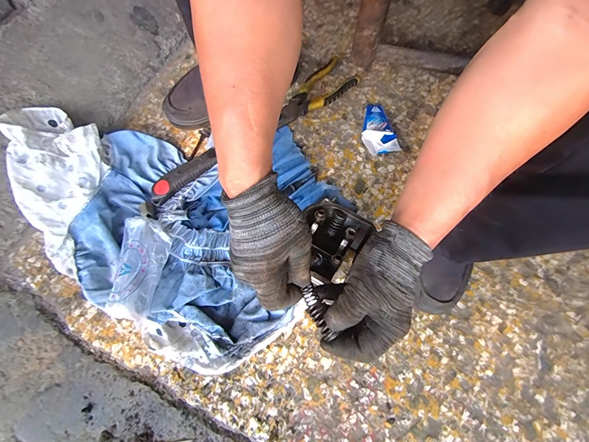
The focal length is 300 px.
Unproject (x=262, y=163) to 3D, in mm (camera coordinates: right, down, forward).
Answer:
(-28, -50, 264)

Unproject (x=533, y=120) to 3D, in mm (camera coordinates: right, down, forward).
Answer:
(182, -77, 231)

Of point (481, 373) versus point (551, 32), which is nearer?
point (551, 32)

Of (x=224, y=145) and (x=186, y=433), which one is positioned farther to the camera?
(x=186, y=433)

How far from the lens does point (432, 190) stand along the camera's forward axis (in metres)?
0.270

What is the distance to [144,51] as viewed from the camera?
22.08 inches

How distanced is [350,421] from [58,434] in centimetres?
40.7

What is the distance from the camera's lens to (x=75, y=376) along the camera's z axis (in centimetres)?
43.5

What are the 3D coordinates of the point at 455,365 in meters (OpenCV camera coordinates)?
(0.244, 0.218, 0.458)

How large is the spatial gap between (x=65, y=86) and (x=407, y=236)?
586 mm

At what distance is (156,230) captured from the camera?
463 millimetres

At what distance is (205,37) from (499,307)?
548mm

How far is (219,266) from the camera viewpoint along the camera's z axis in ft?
1.521

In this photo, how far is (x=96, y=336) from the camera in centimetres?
44.8

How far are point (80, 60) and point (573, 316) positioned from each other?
915 mm

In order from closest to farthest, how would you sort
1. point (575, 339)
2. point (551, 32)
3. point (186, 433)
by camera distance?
point (551, 32), point (186, 433), point (575, 339)

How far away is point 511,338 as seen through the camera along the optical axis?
471 mm

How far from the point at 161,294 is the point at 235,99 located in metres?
0.314

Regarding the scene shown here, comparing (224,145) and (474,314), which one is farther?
(474,314)

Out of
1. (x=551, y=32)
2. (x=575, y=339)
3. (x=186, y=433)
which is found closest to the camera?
(x=551, y=32)

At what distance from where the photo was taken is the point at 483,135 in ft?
0.812

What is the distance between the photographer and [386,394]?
0.443 meters

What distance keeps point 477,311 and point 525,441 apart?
181mm
